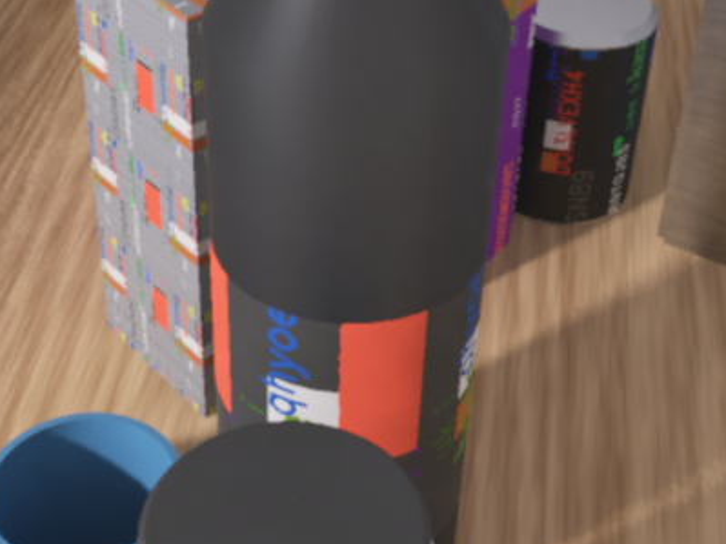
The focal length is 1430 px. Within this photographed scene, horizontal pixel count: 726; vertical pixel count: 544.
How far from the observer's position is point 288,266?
0.411 meters

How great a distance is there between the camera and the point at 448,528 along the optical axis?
51.8cm

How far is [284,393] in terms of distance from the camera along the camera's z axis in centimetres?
44.6

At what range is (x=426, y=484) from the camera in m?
0.482

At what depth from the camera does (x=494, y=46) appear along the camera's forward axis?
0.387 metres

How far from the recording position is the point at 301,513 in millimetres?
377

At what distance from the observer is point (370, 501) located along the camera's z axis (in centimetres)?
38.1

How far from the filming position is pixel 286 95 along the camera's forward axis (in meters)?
0.373
